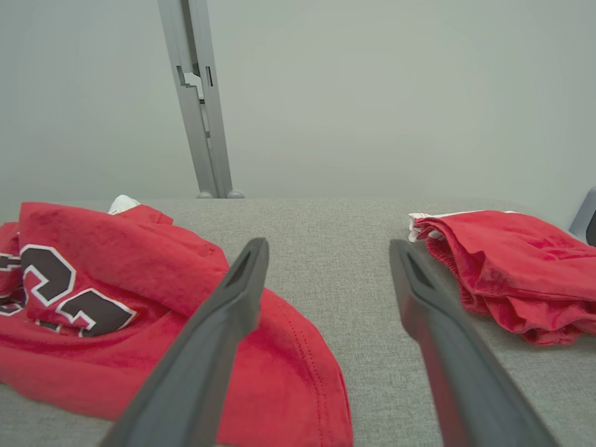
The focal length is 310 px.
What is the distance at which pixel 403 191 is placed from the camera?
0.734 meters

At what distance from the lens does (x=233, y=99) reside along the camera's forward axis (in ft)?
2.046

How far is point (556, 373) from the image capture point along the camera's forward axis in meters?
0.192

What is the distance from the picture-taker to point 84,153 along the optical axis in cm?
67.4

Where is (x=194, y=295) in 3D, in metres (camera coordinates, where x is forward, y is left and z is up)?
(0.204, 0.068, -0.047)

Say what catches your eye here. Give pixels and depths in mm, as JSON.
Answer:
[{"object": "shorts", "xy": [541, 272], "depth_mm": 204}, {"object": "garment", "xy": [138, 298], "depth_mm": 224}]

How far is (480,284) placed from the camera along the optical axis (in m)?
0.204

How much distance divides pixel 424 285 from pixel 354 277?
189 mm

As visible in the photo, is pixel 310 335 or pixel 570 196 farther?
pixel 570 196

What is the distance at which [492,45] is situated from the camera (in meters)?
0.572

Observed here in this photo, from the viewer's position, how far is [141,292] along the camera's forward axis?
8.42 inches

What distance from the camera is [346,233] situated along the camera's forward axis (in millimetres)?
334

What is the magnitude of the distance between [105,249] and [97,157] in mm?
575

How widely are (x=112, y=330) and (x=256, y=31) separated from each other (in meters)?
0.551

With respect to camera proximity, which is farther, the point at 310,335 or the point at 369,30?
the point at 369,30

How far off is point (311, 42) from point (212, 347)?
624 millimetres

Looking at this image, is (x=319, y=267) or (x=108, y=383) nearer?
(x=108, y=383)

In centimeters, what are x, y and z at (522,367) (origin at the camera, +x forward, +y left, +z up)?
(19.6, -15.3, -9.8)
